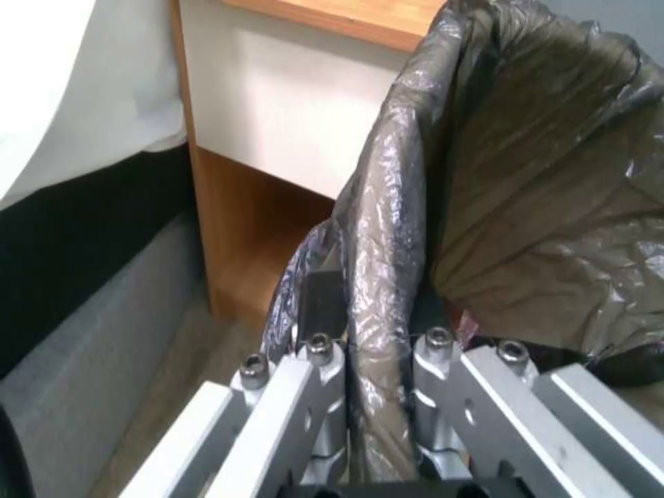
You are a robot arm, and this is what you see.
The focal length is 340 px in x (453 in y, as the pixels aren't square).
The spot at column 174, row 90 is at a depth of 407 millimetres.
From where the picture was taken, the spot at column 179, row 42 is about 381 millimetres away.
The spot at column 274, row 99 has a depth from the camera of 373 millimetres.
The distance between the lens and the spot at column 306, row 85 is 353 millimetres.
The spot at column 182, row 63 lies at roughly 392 millimetres from the camera.
